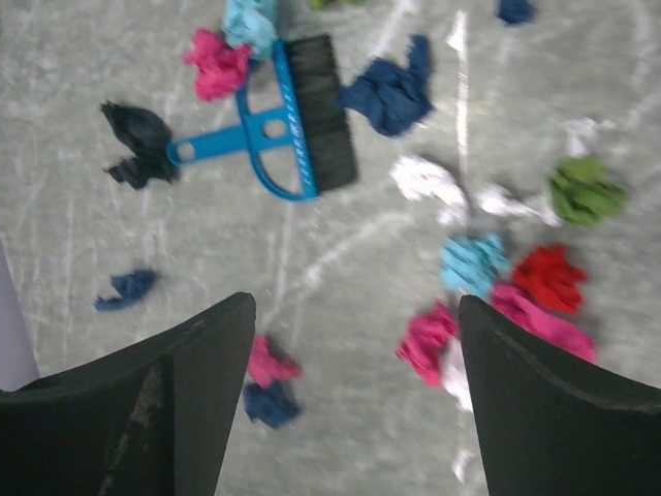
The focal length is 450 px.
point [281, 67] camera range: 30 centimetres.
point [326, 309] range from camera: 35 centimetres.
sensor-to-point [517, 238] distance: 27 centimetres.
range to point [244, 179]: 35 centimetres.
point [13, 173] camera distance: 48 centimetres.
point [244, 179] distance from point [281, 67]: 9 centimetres.
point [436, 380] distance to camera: 29 centimetres.
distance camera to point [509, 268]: 27 centimetres.
